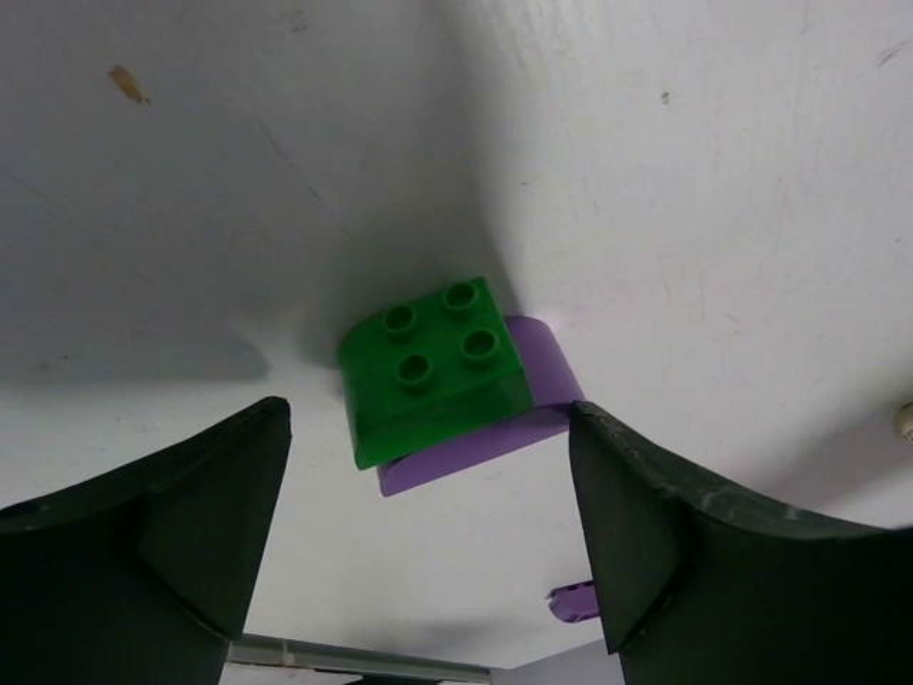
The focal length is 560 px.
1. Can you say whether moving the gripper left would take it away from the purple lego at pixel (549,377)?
yes
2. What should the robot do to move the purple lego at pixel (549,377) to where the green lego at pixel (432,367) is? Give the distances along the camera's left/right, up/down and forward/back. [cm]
left by 3, then up by 0, then back by 2
